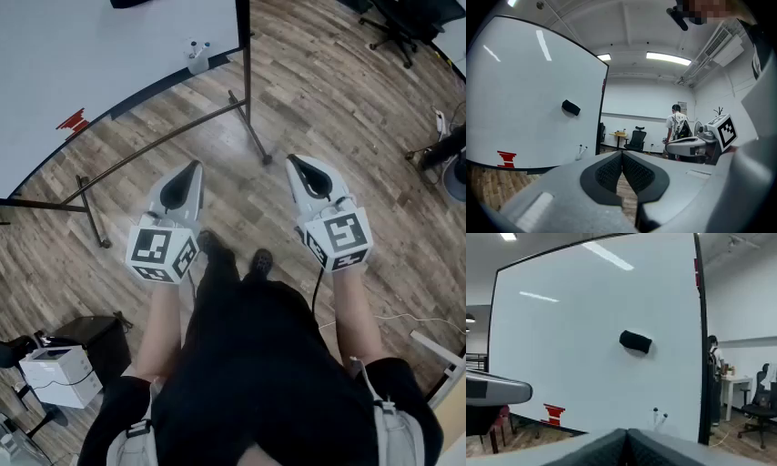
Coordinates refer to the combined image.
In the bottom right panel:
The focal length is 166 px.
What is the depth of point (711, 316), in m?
3.997
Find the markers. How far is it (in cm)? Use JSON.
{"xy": [663, 418], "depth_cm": 59.8}
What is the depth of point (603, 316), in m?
0.687
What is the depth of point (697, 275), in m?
0.593
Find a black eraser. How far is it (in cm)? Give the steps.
Position in the image: (637, 342)
Opposite edges: (619, 337), (649, 347)
Apparent size = √((649 - 619)² + (347 - 337)²) = 32 px
Physical size ≈ 11.9 cm
Depth = focal length · physical size / apparent size = 166 · 11.9 / 32 = 61.7 cm
